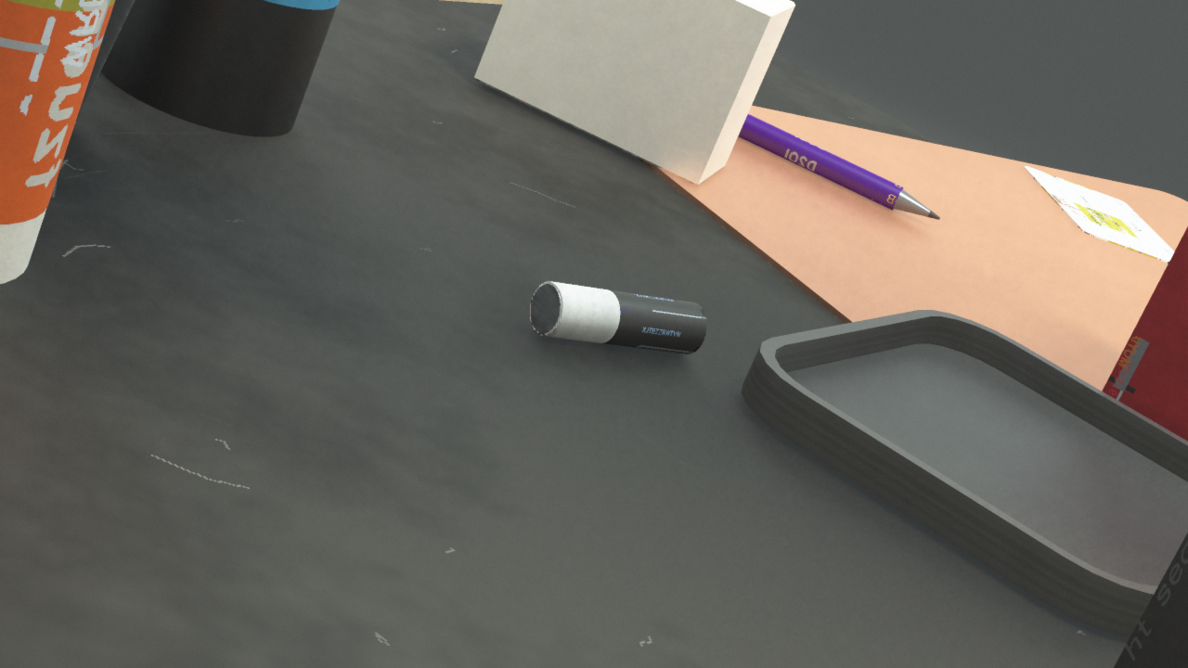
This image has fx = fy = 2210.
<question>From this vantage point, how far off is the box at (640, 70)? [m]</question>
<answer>0.755 metres</answer>
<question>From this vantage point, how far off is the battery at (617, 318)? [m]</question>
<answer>0.578 metres</answer>
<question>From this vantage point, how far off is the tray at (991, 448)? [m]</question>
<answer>0.617 metres</answer>
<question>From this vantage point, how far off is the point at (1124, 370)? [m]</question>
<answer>0.674 metres</answer>
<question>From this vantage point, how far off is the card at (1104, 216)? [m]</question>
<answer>0.975 metres</answer>
